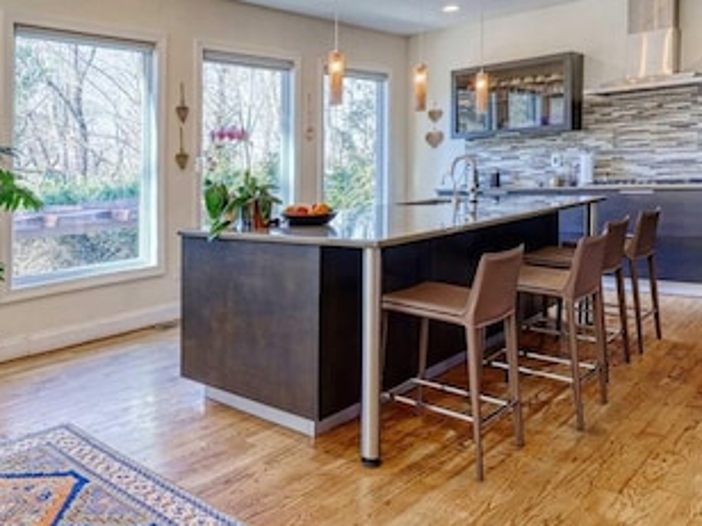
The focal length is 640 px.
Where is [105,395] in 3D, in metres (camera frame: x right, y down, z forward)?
(-1.32, 0.71, 3.29)

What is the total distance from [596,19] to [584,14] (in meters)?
0.12

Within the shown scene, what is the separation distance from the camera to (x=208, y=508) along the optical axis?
7.46 ft

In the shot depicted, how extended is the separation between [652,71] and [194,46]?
12.6 ft

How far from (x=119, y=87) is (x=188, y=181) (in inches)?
35.9

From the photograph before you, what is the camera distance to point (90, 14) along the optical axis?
13.3ft

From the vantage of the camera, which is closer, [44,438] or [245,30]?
[44,438]

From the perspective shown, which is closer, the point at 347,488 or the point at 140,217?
the point at 347,488

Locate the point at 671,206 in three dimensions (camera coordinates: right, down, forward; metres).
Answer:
(2.54, -0.51, 5.81)

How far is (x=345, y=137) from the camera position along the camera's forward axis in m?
6.63

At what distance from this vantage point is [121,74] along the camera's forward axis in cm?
437

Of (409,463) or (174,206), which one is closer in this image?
(409,463)

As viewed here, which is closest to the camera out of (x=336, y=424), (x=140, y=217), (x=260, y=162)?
(x=336, y=424)

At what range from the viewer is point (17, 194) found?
318 cm

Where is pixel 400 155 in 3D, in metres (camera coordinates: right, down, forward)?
(0.50, -1.23, 7.33)

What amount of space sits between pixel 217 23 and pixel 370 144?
2.49 meters

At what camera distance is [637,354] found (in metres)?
4.38

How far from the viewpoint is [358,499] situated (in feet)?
8.04

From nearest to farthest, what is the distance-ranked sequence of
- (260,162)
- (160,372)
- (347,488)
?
(347,488), (160,372), (260,162)

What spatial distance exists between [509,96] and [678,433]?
416 centimetres

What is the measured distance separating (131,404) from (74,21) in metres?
2.59

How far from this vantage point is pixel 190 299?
3230 millimetres

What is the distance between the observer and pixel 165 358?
3961mm
